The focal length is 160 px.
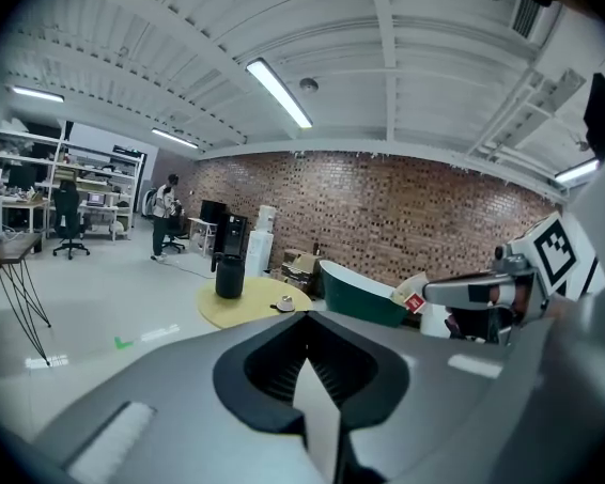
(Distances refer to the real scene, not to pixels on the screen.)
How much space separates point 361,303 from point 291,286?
1094 mm

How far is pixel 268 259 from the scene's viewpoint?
2.83 meters

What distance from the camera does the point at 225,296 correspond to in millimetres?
710

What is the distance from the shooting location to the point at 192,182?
4285 mm

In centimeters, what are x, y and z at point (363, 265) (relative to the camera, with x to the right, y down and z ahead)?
(89.7, 35.0, 225.5)

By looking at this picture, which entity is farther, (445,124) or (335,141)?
(335,141)

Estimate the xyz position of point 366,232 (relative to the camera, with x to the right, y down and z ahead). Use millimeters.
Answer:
(922, -138, 2233)

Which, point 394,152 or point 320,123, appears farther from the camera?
point 320,123

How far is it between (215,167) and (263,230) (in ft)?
8.90

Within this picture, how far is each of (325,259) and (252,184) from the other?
6.981 ft

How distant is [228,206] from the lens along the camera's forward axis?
3489 mm

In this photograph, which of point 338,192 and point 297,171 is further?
point 297,171

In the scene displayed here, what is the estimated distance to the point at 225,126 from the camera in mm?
2875

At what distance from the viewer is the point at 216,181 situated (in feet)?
12.29

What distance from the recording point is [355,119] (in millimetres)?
2066

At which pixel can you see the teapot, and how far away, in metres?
(228,276), 0.700 metres

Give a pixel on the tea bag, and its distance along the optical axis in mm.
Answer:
(410,286), 175 mm

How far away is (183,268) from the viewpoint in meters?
2.38

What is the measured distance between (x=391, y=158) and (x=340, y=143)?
0.87 m
